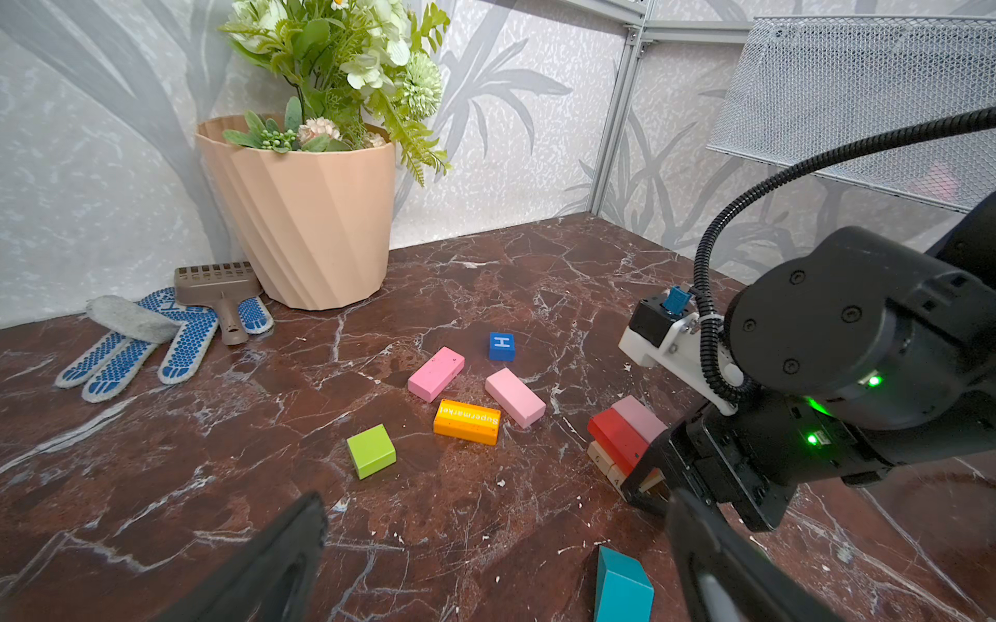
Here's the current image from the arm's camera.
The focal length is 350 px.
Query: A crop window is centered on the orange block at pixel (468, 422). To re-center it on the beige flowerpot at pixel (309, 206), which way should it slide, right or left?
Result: Left.
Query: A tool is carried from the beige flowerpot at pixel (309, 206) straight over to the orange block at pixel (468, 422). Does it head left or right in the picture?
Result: Right.
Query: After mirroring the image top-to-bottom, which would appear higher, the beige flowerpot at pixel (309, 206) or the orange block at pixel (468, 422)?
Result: The orange block.
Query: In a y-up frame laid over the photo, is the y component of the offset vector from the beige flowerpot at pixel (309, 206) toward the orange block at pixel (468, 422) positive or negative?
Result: Negative.
